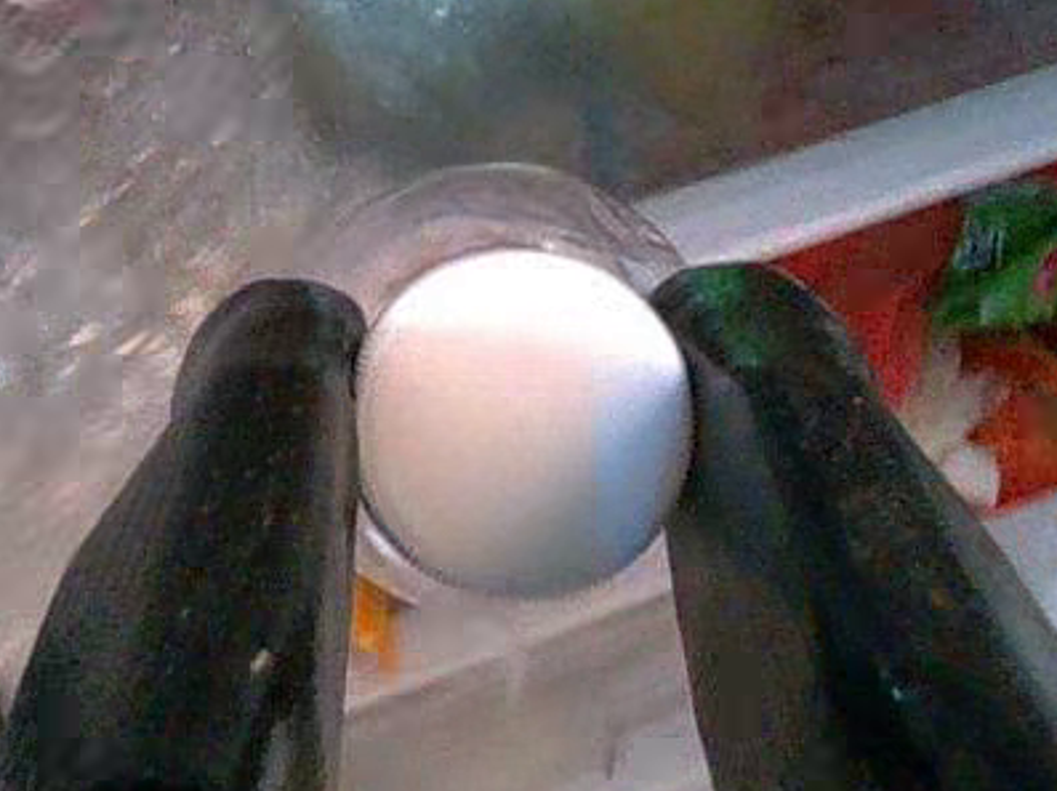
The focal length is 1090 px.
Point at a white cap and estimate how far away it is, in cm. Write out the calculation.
Location: (523, 408)
Edge pixels: (524, 251), (524, 595)
Apparent size = 595 - 251 = 344 px
True size ≈ 2.8 cm
Distance = focal length × true size / apparent size = 1090 × 2.8 / 344 = 8.9 cm
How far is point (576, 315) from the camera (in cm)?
8.9
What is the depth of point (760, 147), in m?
0.402
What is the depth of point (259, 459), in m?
0.070
